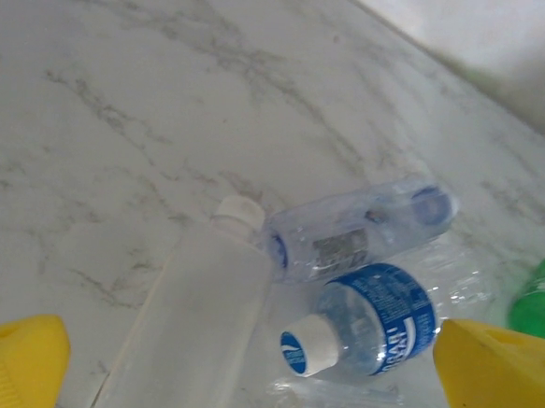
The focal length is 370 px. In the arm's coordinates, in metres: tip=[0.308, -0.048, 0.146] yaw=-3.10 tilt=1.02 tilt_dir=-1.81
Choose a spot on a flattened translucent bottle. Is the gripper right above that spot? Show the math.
Flattened translucent bottle: at (183, 356)
Going straight down, the gripper lands at: (154, 367)
Error right in the picture ≈ 0.016 m
Error up in the picture ≈ 0.007 m
Picture right, in the arm's axes = (cos(yaw), sin(yaw)) = (cos(-3.10), sin(-3.10)) = (-0.999, -0.042)
Picture up, in the arm's axes = (-sin(yaw), cos(yaw)) = (0.042, -0.999)
Move = error right × picture right + error up × picture up = 0.016 × (-0.999, -0.042) + 0.007 × (0.042, -0.999) = (-0.016, -0.008) m
New position = tip + move = (0.308, -0.048) + (-0.016, -0.008) = (0.292, -0.056) m
Distance to move = √((-0.016)² + (-0.008)²) = 0.018 m
Lined up (within 0.02 m)? 0.018 < 0.02, so yes
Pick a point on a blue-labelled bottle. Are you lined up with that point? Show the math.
Blue-labelled bottle: at (365, 327)
Going straight down, the gripper lands at: (154, 367)
Error right in the picture ≈ 0.108 m
Error up in the picture ≈ 0.023 m
Picture right, in the arm's axes = (cos(yaw), sin(yaw)) = (cos(-3.10), sin(-3.10)) = (-0.999, -0.042)
Picture up, in the arm's axes = (-sin(yaw), cos(yaw)) = (0.042, -0.999)
Move = error right × picture right + error up × picture up = 0.108 × (-0.999, -0.042) + 0.023 × (0.042, -0.999) = (-0.107, -0.028) m
New position = tip + move = (0.308, -0.048) + (-0.107, -0.028) = (0.201, -0.076) m
Distance to move = √((-0.107)² + (-0.028)²) = 0.111 m
Lined up (within 0.02 m)? 0.111 ≥ 0.02, so no
